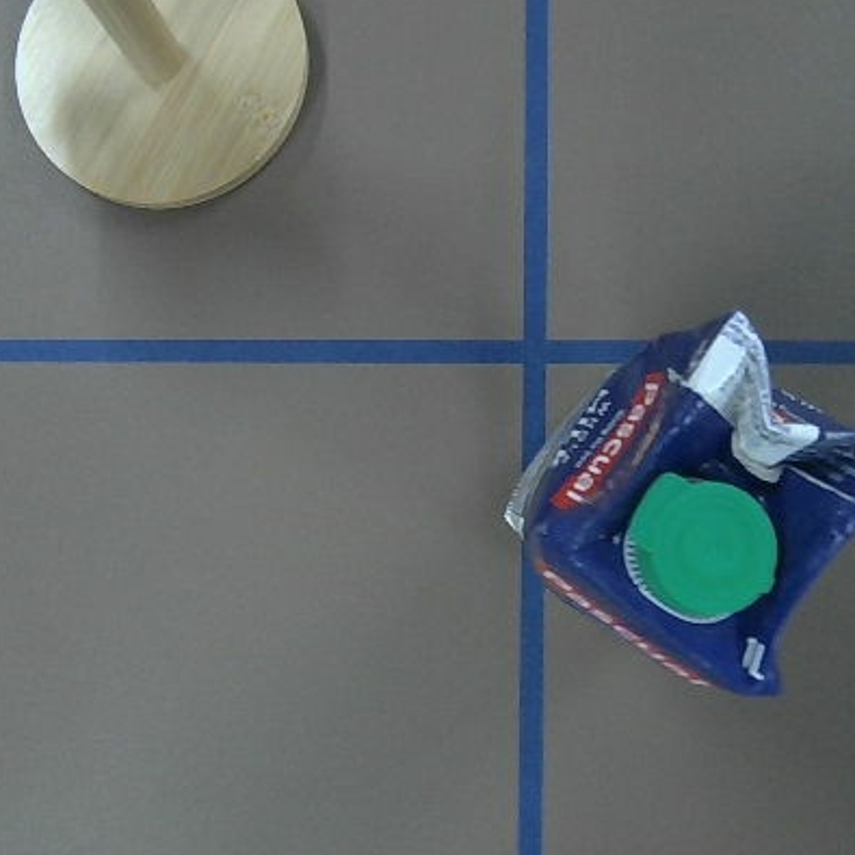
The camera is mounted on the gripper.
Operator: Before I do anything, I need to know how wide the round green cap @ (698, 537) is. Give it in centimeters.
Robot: 3.6 centimeters
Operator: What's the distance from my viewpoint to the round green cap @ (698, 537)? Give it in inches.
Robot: 8.9 inches
